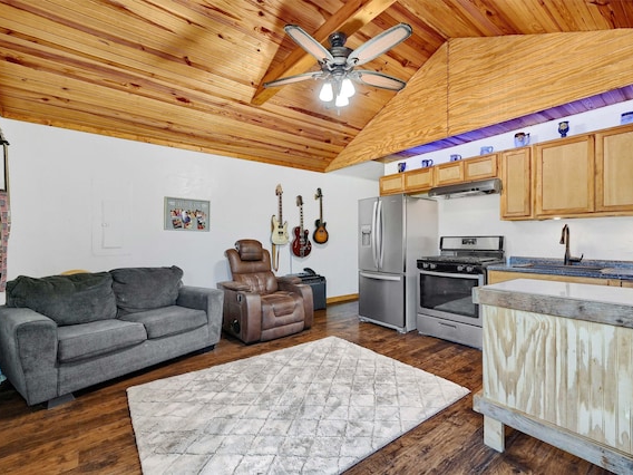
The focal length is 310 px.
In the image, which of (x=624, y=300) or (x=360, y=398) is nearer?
(x=624, y=300)

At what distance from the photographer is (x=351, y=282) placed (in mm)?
5861

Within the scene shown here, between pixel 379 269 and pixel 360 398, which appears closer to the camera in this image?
pixel 360 398

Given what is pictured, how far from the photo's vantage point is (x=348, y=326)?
4.10m

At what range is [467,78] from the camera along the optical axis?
341cm

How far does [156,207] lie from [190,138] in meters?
0.98

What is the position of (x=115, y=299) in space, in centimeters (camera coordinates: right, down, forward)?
(-188, 58, 289)

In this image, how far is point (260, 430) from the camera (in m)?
1.85

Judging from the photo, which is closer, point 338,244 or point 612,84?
point 612,84

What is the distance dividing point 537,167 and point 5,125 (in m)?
5.20

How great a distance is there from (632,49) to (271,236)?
13.7 feet

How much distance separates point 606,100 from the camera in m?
2.86

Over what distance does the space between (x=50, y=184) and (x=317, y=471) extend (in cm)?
359

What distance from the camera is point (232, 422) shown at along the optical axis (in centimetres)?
194

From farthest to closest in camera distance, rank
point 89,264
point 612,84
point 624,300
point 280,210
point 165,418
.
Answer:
point 280,210
point 89,264
point 612,84
point 165,418
point 624,300

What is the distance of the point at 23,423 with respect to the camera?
1924mm

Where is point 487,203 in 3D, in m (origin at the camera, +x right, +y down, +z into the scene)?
(2.06, -0.41, 3.82)

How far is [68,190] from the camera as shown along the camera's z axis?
3252 millimetres

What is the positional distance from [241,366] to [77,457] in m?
1.29

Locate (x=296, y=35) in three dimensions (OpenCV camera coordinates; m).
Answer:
(-0.12, -1.26, 1.95)

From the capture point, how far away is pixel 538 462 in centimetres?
164

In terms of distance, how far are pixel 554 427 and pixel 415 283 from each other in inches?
94.7

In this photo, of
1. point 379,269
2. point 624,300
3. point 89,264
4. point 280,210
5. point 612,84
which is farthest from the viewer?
point 280,210
